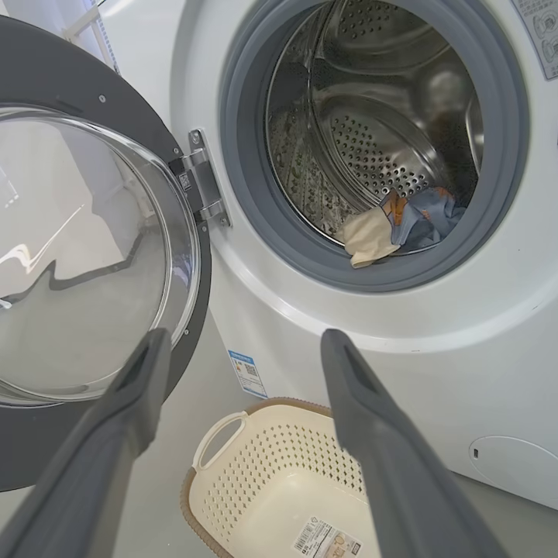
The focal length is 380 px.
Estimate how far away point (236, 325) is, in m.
0.628
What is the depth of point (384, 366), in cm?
46.3
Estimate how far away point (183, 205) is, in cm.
47.4
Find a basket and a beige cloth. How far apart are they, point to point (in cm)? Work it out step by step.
Basket: at (273, 502), depth ≈ 54.0 cm
Beige cloth: at (366, 231), depth ≈ 50.2 cm
Gap in the image plane ≈ 40.5 cm
Depth gap = 54.0 - 50.2 = 3.8 cm
Distance = √(gap in the image plane² + depth gap²) = √(40.5² + 3.8²) = 40.7 cm
